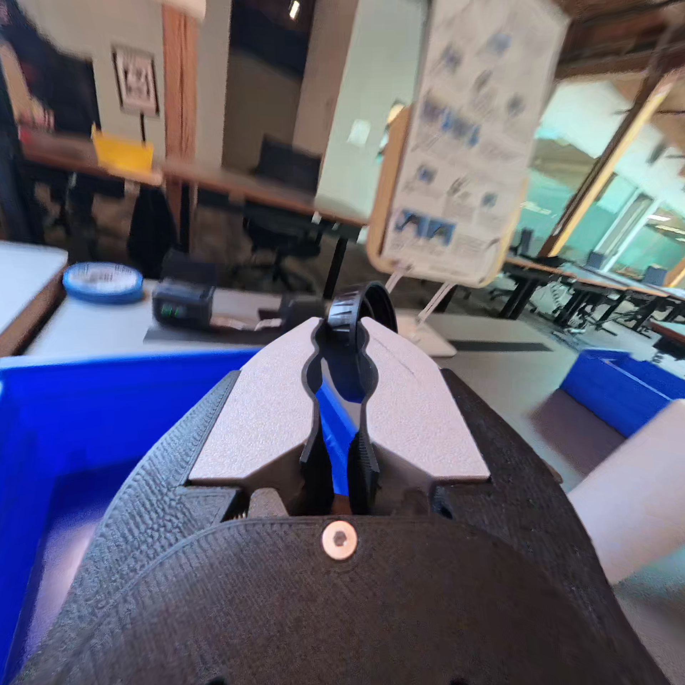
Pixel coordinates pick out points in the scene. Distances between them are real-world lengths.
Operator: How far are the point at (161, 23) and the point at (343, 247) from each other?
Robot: About 498.0 cm.
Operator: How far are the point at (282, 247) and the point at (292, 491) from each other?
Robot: About 185.6 cm.
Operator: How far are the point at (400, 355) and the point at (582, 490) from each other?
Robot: About 32.9 cm.
